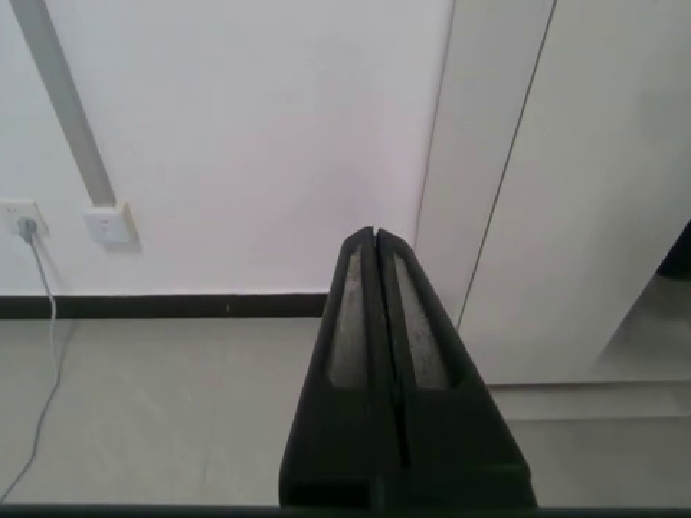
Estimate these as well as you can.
Prompt: How far back from the lens is the spot at pixel (26, 291) in centimetres? Just the number.
Response: 78.6

Prompt: Need to know the nearer one: the spot at pixel (488, 232) or the spot at pixel (268, 448).
Response: spot at pixel (488, 232)

Prompt: Which one is more in the foreground, the spot at pixel (303, 212) or the spot at pixel (452, 258)?
Response: spot at pixel (452, 258)

Prompt: Looking at this photo, what's the depth of the spot at pixel (675, 461) in centimetres? Just the number.
Response: 72.8

Prompt: what is distance of the spot at pixel (195, 407) to the camera
Use centimetres. Just the number.
Response: 73.3

Prompt: What is the direct line distance between the spot at pixel (675, 461) and the spot at pixel (268, 448) in centimetres? Just the number.
Response: 63.4

Prompt: What distance separates the spot at pixel (195, 407) from the spot at pixel (303, 212) in centimetres? Just the number.
Response: 35.4

